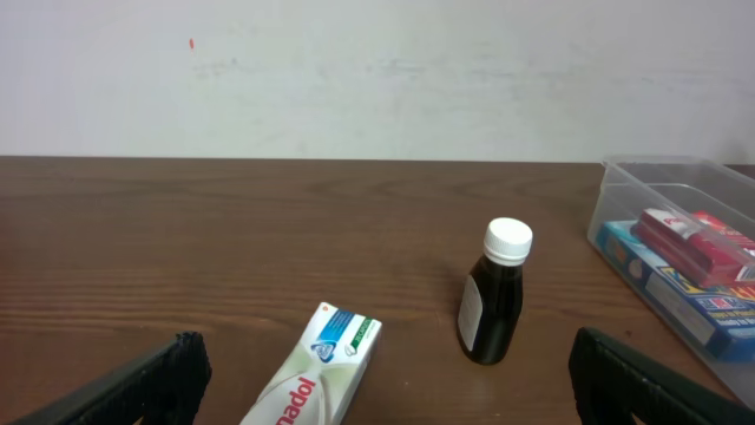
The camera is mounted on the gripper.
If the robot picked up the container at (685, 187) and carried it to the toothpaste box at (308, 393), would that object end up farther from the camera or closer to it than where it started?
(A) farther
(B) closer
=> (B) closer
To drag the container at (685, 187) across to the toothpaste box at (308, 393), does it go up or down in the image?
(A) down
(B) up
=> (A) down
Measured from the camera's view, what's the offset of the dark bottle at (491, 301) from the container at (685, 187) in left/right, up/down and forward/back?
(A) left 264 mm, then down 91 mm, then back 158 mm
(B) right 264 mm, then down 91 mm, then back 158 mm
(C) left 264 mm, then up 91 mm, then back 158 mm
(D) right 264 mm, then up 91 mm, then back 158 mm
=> (A) left 264 mm, then down 91 mm, then back 158 mm
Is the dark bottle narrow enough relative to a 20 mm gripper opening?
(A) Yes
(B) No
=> (B) No
